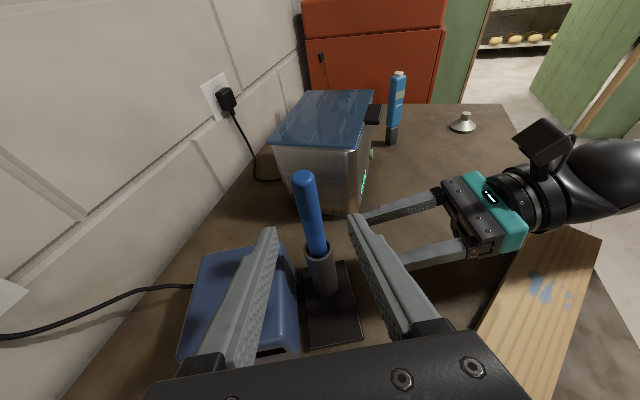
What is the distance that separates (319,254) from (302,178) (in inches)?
4.09

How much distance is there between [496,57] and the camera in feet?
10.85

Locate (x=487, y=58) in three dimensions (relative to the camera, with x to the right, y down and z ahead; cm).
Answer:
(248.2, -209.7, 332.2)

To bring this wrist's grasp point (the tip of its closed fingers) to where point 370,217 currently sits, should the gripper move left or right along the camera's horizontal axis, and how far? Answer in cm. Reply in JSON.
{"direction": "right", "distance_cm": 6.6}

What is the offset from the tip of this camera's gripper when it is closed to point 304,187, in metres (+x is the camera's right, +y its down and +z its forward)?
(-0.007, -0.033, 0.014)

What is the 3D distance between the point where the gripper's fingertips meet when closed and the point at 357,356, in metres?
0.12

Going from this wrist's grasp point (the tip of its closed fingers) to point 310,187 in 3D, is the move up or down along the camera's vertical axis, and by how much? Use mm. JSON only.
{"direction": "up", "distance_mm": 33}

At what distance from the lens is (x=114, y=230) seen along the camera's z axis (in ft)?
1.05

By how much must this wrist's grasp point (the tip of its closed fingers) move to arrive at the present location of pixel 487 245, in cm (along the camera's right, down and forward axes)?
(15.7, 1.9, 3.6)

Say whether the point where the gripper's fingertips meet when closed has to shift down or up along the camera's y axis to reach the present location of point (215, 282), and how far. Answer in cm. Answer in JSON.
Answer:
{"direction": "down", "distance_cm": 7.4}

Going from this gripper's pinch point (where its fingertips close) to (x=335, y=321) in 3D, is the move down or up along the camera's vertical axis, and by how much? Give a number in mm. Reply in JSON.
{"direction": "down", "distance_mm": 134}

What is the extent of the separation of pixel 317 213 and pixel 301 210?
1.6 centimetres

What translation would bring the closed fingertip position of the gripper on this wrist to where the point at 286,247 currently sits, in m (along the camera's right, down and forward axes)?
(-0.053, 0.060, 0.224)

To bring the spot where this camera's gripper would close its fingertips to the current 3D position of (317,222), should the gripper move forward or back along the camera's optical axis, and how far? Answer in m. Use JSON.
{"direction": "forward", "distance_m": 0.048}

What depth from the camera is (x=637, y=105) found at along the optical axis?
1597 millimetres

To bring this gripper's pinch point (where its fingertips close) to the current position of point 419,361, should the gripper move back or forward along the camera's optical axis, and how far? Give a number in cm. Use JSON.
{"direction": "back", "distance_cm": 11.6}

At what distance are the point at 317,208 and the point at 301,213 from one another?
1.5 cm

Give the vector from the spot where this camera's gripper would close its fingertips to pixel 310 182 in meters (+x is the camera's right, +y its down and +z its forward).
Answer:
(-0.002, -0.037, 0.015)

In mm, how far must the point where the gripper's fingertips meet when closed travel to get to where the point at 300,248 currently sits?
229

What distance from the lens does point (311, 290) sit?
320 mm
